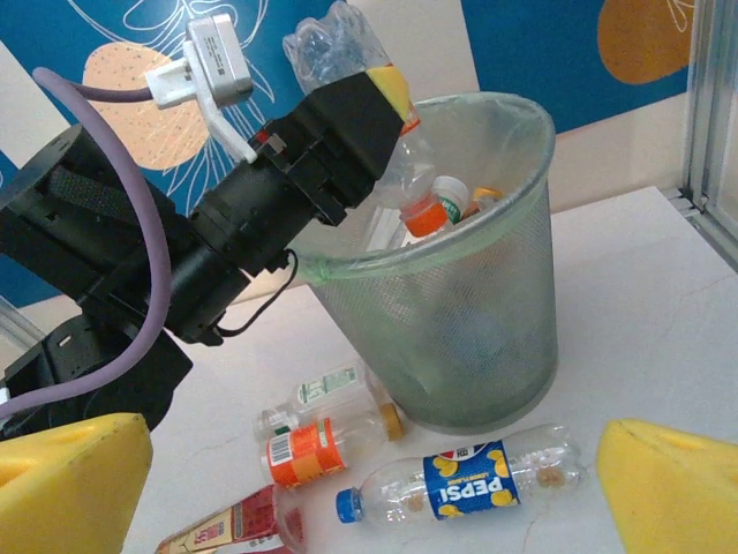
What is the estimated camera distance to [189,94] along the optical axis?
25.5 cm

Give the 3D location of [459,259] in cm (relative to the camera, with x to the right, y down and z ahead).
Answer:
(6.4, -1.2, 31.5)

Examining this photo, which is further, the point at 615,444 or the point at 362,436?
the point at 362,436

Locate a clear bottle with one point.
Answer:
(334, 45)

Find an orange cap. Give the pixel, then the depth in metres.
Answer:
(426, 215), 0.354 metres

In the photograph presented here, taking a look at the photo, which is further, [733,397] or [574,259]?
[574,259]

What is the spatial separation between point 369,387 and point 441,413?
0.312 feet

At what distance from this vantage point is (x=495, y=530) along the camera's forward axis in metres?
0.41

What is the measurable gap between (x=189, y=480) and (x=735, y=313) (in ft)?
2.20

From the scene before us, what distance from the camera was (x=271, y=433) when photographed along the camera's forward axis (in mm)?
547

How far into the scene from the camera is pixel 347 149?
0.815 feet

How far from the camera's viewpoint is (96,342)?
239 mm

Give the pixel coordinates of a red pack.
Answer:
[231, 530]

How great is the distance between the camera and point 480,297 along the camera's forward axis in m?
0.35

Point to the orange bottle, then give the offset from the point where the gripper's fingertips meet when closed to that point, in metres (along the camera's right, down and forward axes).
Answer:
(306, 449), offset (-0.066, 0.151, 0.390)

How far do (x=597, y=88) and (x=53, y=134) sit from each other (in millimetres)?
745

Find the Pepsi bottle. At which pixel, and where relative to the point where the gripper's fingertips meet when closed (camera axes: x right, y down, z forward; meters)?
(462, 485), offset (0.084, 0.151, 0.306)

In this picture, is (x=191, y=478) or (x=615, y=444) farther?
(x=191, y=478)

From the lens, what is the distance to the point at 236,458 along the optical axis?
0.58 metres

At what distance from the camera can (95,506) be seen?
0.08 metres

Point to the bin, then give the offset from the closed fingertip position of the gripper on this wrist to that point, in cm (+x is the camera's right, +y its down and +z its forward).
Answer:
(497, 287), offset (10.0, -2.5, 25.7)

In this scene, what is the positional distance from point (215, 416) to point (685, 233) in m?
0.69

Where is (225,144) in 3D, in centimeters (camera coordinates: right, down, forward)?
(-8.1, -7.5, 25.8)
